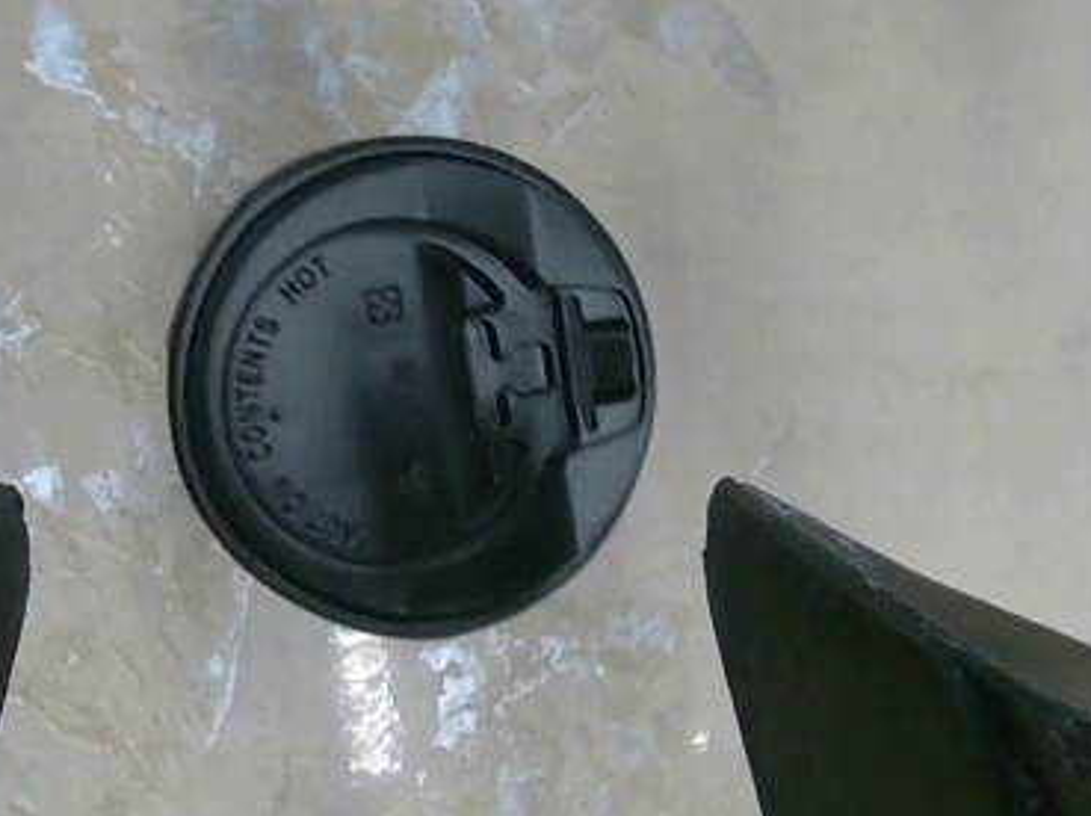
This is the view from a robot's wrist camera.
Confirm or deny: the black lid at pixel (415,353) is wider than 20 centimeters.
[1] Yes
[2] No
2
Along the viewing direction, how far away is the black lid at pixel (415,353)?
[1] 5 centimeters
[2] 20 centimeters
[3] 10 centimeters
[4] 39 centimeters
2
